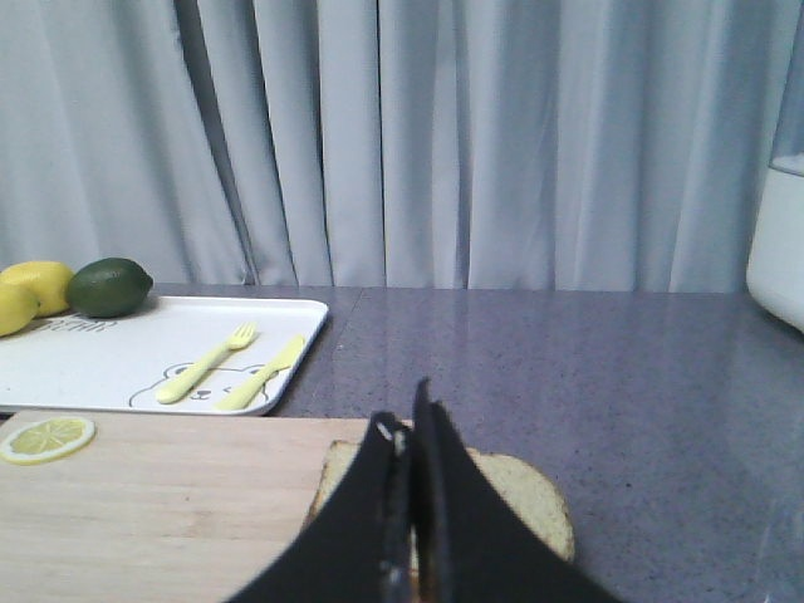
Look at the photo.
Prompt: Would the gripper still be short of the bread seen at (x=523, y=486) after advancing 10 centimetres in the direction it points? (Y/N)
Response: Y.

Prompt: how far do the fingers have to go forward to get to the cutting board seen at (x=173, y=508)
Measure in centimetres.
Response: Around 20 centimetres to go.

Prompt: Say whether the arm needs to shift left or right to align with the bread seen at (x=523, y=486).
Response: Hmm, right.

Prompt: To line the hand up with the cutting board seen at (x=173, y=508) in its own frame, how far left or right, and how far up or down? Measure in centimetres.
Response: It's 14 centimetres left and 18 centimetres down in the gripper's frame.

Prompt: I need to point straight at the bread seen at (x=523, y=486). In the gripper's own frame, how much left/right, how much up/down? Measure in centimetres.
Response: The sideways and vertical offset from the gripper's axis to the bread seen at (x=523, y=486) is 7 centimetres right and 16 centimetres down.

